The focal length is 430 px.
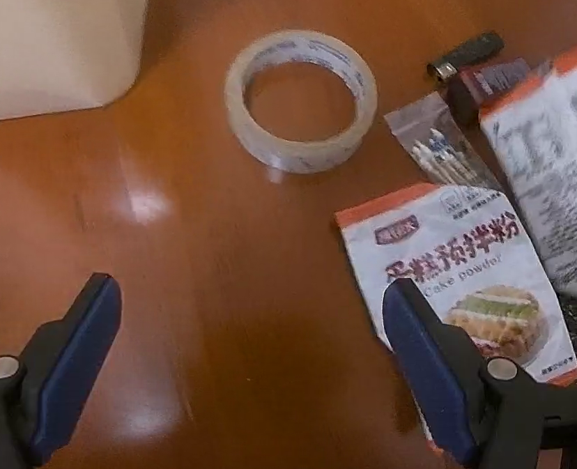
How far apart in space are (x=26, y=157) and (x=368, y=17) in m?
0.275

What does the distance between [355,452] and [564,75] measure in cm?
25.3

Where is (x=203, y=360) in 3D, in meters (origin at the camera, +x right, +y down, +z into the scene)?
(-0.046, 0.073, 0.234)

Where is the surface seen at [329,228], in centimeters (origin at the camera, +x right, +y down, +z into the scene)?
(2.5, -0.3, 25.7)

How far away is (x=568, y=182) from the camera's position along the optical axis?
223mm

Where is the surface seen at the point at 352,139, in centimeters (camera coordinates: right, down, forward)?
(3.9, -5.7, 25.5)

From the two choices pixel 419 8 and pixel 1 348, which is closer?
pixel 1 348

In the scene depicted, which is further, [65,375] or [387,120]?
[387,120]

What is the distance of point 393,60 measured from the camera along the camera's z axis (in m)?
0.287

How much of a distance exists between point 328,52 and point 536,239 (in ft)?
0.632

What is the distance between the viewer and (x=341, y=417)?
0.759 ft

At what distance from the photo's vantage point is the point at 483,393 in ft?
0.236

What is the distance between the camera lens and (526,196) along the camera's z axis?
0.819 feet

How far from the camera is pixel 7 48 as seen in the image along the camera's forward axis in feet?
0.597

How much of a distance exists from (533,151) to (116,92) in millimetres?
276

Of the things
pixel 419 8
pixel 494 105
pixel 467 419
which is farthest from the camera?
pixel 419 8

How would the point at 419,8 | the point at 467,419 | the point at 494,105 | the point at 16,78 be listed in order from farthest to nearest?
1. the point at 419,8
2. the point at 494,105
3. the point at 16,78
4. the point at 467,419

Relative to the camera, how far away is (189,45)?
0.916ft

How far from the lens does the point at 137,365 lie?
0.755 ft

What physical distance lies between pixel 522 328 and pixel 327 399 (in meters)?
0.114

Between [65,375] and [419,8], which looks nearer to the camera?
[65,375]

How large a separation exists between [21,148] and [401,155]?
262 mm

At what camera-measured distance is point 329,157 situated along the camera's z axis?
25.8 centimetres
